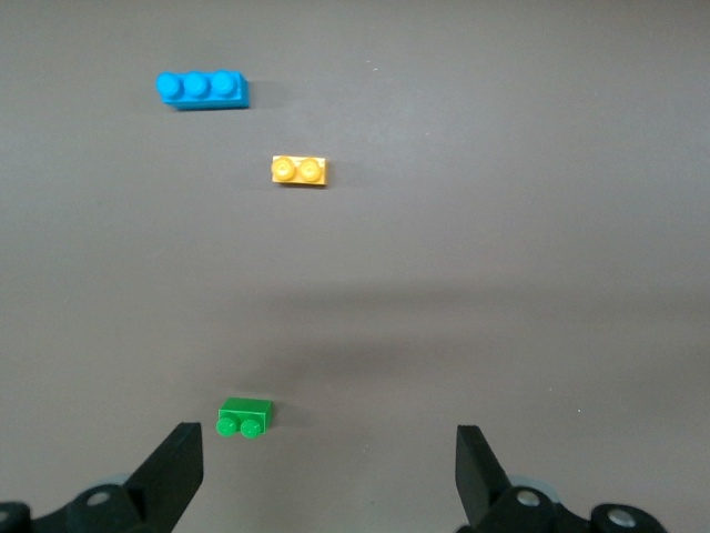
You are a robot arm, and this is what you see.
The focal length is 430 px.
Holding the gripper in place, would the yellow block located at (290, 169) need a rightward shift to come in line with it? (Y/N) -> Y
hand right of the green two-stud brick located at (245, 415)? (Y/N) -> Y
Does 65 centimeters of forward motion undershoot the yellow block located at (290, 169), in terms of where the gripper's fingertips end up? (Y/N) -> N
